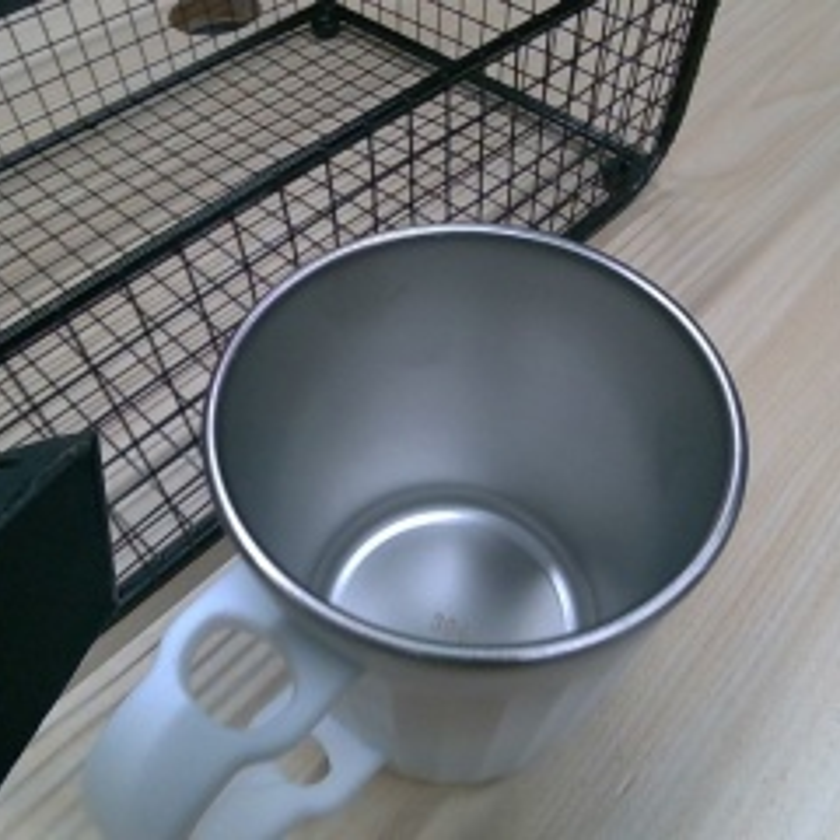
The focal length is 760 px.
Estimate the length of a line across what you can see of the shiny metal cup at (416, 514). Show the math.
True span ≈ 8.9 cm
Endpoints: (256, 624), (695, 324)
Apparent span = √((695 − 256)² + (624 − 324)²) = 532 px
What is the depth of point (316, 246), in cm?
29.2
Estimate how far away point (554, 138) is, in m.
0.332
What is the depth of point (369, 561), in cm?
20.3
